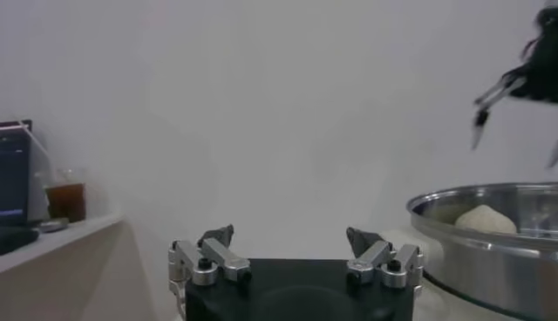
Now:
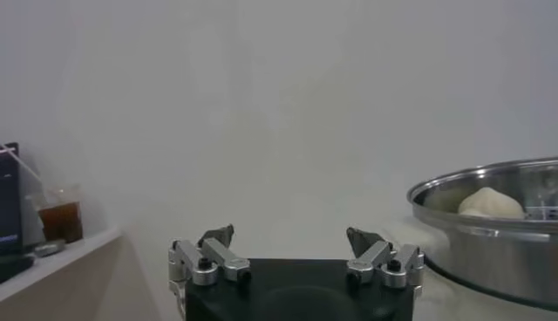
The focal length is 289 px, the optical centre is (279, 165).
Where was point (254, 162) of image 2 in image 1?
[259, 161]
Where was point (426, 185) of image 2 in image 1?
[426, 198]
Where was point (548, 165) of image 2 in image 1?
[546, 189]
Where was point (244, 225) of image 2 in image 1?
[244, 223]
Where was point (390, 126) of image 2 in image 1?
[395, 138]
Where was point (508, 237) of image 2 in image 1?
[500, 251]
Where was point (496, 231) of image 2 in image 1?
[489, 244]
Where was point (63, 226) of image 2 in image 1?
[67, 205]
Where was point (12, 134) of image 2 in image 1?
[27, 111]
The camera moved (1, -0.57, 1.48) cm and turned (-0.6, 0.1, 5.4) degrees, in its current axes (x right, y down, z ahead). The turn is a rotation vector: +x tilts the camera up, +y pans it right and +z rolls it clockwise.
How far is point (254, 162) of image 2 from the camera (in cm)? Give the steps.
In image 1: (259, 161)
Lens distortion: small
With the camera's turn undone = (259, 161) rotated by (0.6, -0.1, -5.4) degrees = (258, 160)
Shift in x = 258 - 254 = 4 px, too small to triangulate
Depth ≈ 66.4 cm
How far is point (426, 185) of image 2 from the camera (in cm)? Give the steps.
In image 1: (426, 198)
Lens distortion: small
With the camera's turn undone = (426, 198) rotated by (0.6, -0.1, -5.4) degrees = (428, 181)
Shift in y = 181 - 185 = -4 px, too small to triangulate
Depth ≈ 43.9 cm
